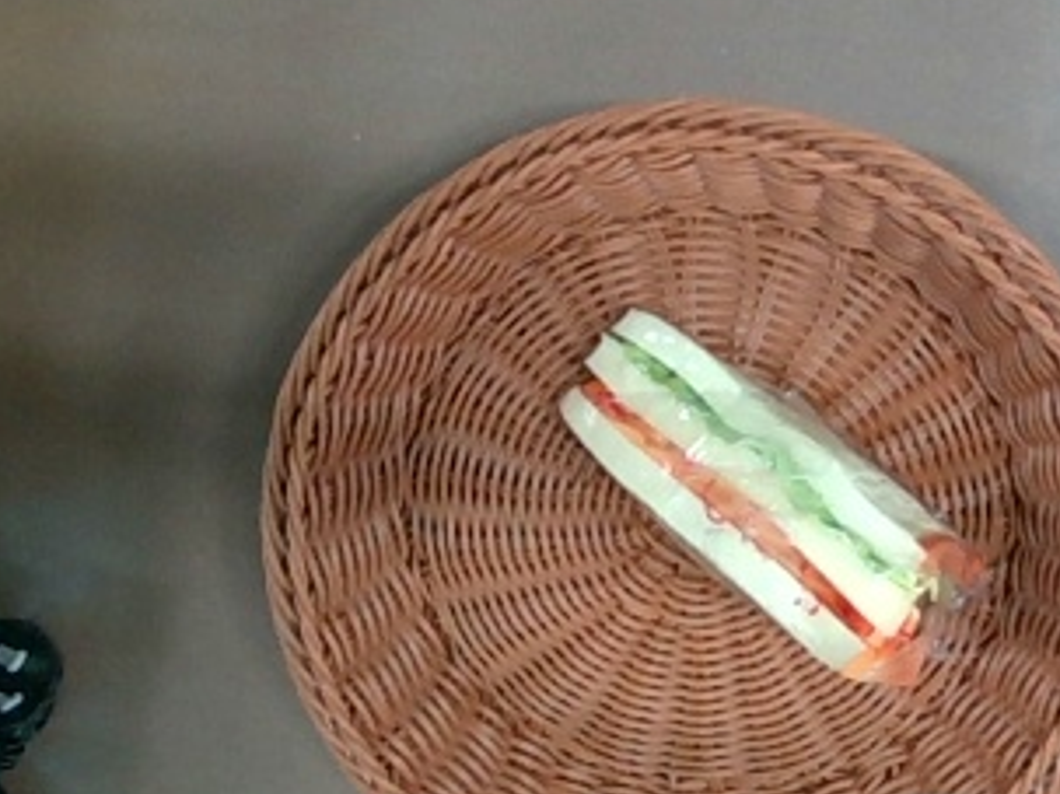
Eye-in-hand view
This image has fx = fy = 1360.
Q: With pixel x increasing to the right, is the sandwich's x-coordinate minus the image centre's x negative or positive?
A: positive
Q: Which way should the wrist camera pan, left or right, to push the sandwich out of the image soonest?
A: left
